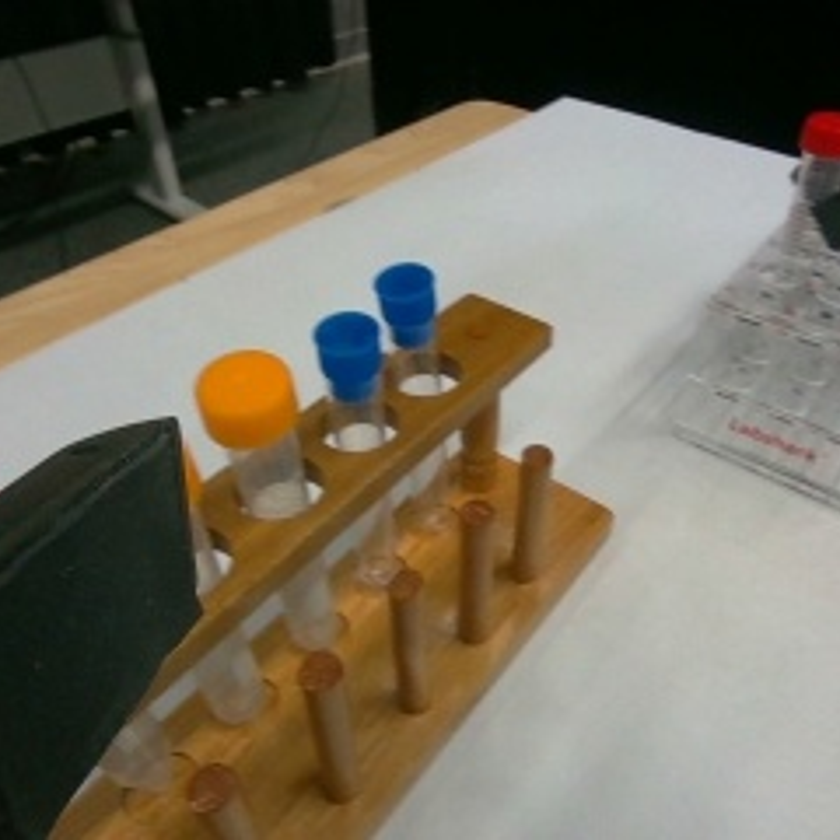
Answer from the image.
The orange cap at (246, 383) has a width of 0.020 m.
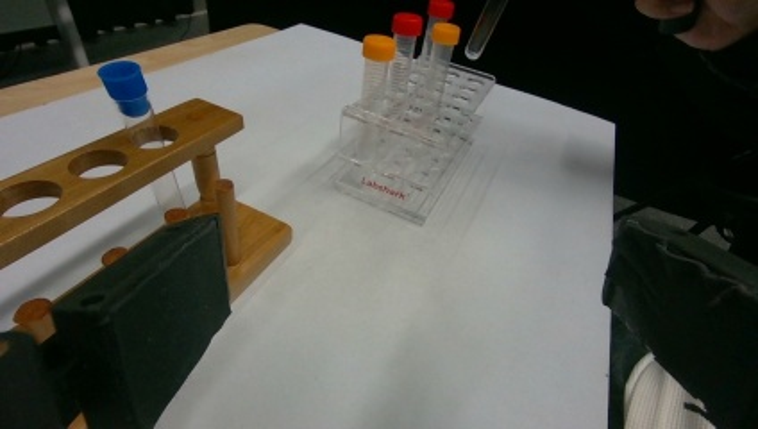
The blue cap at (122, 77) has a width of 0.015 m.
